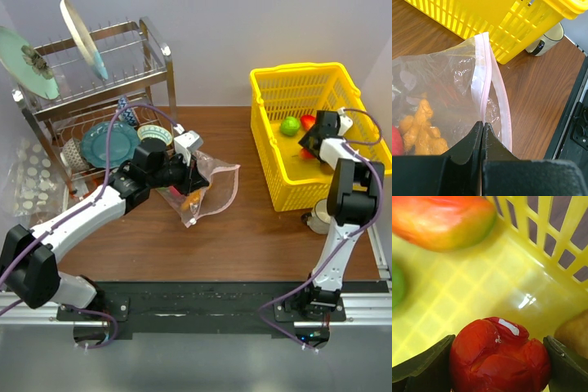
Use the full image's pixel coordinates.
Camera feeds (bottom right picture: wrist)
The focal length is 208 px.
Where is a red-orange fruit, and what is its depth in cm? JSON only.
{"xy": [427, 215], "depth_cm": 13.8}
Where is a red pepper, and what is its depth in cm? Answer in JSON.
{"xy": [498, 367], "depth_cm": 9.9}
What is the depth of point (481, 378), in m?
0.097
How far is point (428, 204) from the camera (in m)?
0.136
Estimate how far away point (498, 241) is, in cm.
17.8
